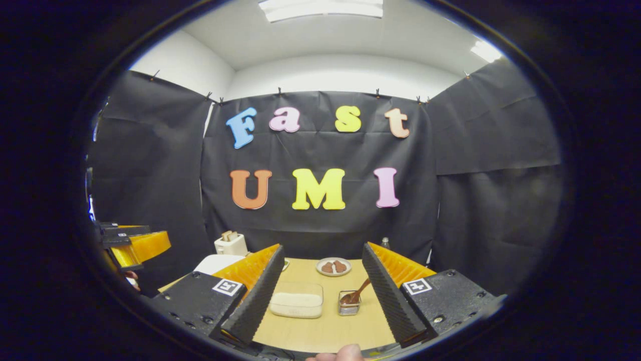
What's the camera depth reading for the surface at x=300, y=112? Round it.
About 115 cm from the camera.
How far from the surface at x=386, y=164 is the surface at x=210, y=210? Round it.
I'd say 137 cm.
Estimate the distance between the camera and the surface at x=400, y=91. Round it.
It's 126 cm away.
The surface at x=375, y=189 is less than 80 cm from camera, true? Reply YES or NO.
NO
